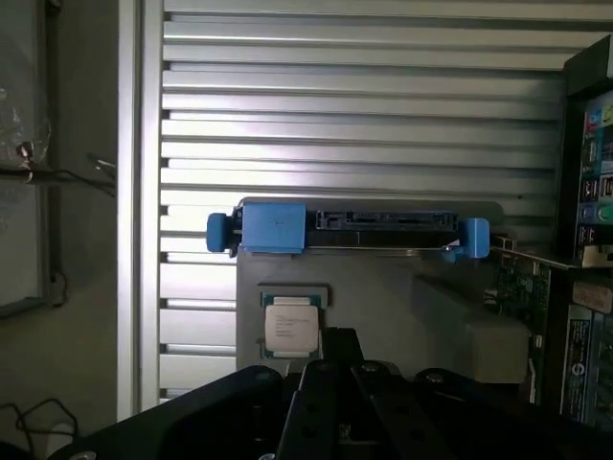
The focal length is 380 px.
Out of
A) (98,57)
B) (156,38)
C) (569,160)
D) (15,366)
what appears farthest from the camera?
(15,366)

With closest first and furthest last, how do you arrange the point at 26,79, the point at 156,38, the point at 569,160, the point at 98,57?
1. the point at 569,160
2. the point at 156,38
3. the point at 26,79
4. the point at 98,57

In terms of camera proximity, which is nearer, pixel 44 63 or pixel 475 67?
pixel 475 67

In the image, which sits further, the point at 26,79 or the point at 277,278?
the point at 26,79

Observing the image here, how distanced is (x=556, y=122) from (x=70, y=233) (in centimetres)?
126.0

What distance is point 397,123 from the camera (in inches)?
12.25

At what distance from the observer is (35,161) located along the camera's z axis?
1.686ft

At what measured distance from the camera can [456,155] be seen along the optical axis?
311 millimetres

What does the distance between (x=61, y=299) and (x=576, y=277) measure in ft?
4.263

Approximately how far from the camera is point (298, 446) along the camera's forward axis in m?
0.071

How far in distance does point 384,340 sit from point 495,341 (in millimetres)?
147

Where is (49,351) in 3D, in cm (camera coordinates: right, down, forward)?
(-80.7, 36.8, 117.4)

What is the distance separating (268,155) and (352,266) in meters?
0.116

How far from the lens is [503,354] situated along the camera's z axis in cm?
17.1

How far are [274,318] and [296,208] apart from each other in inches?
6.48

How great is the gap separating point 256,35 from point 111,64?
100.5 centimetres

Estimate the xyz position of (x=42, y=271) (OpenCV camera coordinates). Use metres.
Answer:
(-0.751, 0.106, 1.065)

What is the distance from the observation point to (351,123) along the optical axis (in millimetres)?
313

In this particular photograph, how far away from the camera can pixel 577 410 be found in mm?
300

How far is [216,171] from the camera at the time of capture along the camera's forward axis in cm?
31.7

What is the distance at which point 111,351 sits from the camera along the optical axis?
1.166m

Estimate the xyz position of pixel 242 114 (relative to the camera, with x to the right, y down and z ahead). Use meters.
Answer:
(-0.052, -0.100, 0.314)

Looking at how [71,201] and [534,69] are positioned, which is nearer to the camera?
[534,69]
